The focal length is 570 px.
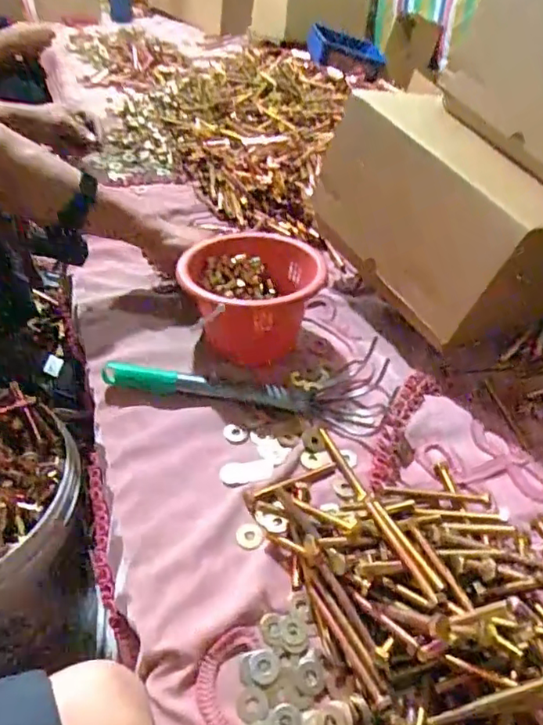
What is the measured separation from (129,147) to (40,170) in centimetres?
43.4

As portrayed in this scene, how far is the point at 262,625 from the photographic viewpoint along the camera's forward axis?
0.490 meters

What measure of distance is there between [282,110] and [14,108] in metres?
0.518

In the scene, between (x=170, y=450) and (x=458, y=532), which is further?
(x=170, y=450)

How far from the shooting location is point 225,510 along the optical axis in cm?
57.6

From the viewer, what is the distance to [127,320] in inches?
30.77

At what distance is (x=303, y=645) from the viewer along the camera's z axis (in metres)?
0.480

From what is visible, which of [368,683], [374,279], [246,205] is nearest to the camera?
[368,683]

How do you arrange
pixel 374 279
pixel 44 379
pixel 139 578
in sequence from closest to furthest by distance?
pixel 139 578
pixel 374 279
pixel 44 379

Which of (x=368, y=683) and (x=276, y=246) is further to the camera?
(x=276, y=246)

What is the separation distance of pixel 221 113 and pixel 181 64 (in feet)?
0.924

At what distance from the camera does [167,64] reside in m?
1.296

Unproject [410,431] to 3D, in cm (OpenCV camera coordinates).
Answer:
(15.8, 7.9, 65.2)

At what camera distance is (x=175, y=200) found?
960 mm

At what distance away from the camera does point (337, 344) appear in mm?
770

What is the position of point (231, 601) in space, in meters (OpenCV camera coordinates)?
(-0.035, 0.210, 0.502)

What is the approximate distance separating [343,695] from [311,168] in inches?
33.93

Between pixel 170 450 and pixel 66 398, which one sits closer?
pixel 170 450

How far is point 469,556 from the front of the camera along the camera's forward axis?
494 millimetres

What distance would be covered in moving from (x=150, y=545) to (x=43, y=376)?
63.8cm

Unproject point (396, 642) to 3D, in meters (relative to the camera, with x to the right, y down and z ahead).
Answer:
(0.101, 0.226, 0.463)

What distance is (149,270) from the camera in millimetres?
834

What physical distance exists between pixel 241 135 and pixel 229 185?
0.682 feet
